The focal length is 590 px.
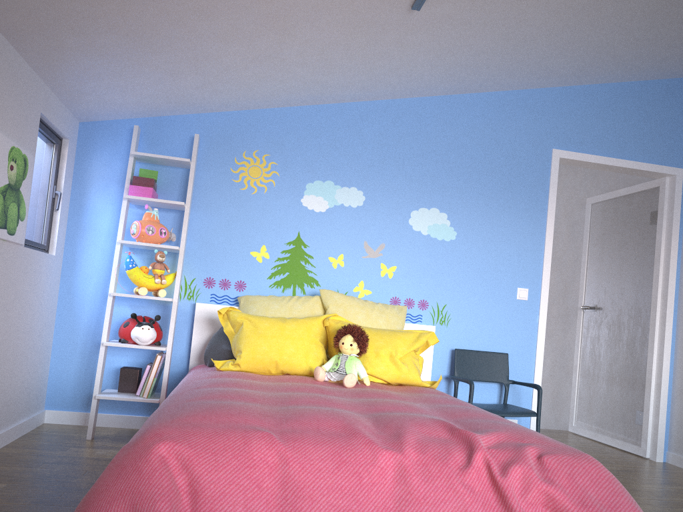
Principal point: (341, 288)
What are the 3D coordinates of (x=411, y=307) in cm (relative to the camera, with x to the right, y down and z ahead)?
(47, 13, 395)

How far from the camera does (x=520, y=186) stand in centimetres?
411

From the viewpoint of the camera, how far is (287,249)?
383cm

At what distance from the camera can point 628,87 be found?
4.27m

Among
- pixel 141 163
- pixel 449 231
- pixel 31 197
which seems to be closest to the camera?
pixel 31 197

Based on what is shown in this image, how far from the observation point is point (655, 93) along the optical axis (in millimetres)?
4309

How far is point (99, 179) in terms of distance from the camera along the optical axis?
12.0 feet

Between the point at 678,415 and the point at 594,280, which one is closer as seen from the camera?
the point at 678,415

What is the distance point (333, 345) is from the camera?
10.2 ft

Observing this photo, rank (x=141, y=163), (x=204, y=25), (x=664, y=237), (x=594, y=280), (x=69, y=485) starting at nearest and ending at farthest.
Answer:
(x=69, y=485), (x=204, y=25), (x=141, y=163), (x=664, y=237), (x=594, y=280)

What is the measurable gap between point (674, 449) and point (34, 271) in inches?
169

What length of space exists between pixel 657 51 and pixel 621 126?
0.63 metres

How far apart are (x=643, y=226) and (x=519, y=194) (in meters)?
1.19

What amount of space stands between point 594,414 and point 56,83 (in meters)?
4.52

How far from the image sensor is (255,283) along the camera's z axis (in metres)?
3.79

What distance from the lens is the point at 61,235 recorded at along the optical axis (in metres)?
3.52

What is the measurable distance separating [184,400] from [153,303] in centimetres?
163

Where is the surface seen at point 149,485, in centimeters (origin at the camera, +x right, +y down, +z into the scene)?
(-50, 51, 154)

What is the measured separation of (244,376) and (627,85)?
3.46m

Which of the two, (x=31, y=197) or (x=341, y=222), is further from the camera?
(x=341, y=222)

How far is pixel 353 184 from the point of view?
392 centimetres

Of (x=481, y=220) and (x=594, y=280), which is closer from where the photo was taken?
(x=481, y=220)

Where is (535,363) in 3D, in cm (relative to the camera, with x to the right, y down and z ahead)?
(134, 52, 407)
